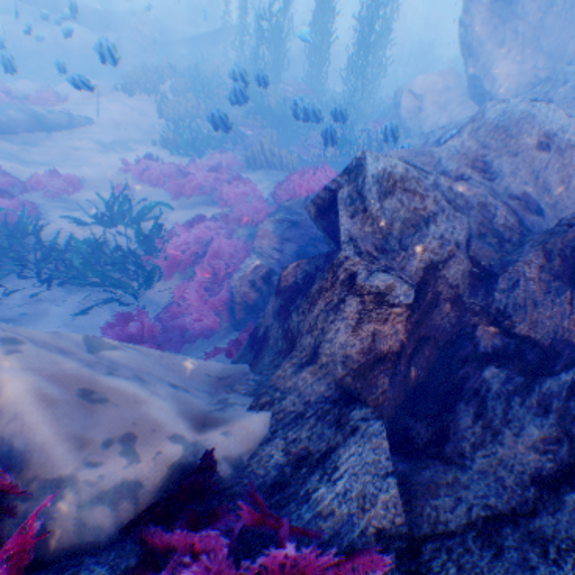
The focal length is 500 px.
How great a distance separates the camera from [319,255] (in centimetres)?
595

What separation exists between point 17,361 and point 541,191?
6588 mm

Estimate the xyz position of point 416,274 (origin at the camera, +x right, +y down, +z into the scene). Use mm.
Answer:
(1233, -125, 4573)

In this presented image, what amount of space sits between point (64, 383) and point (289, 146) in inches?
576

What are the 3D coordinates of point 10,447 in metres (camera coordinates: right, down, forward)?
(-1.50, 0.88, 3.00)

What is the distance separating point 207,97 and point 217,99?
747mm

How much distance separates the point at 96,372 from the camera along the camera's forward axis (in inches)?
148

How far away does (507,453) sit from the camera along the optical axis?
3.37 meters

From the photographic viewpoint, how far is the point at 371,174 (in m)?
4.95

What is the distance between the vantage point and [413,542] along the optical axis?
2777mm

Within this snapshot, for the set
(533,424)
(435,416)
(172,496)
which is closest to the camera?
(172,496)

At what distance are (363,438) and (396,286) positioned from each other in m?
1.42

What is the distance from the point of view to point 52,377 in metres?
3.45

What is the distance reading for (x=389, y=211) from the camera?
4801mm

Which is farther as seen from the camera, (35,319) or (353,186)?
(35,319)

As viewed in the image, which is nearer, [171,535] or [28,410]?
[171,535]

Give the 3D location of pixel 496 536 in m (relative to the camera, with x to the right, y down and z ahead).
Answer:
(1.19, 1.41, 2.70)

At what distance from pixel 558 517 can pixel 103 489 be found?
2629mm

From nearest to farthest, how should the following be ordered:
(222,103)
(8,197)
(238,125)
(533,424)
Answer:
1. (533,424)
2. (8,197)
3. (238,125)
4. (222,103)

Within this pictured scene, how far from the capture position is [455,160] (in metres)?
6.81

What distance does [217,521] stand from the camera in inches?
115

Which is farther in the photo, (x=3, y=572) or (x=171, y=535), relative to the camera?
(x=171, y=535)

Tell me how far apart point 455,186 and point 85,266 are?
264 inches
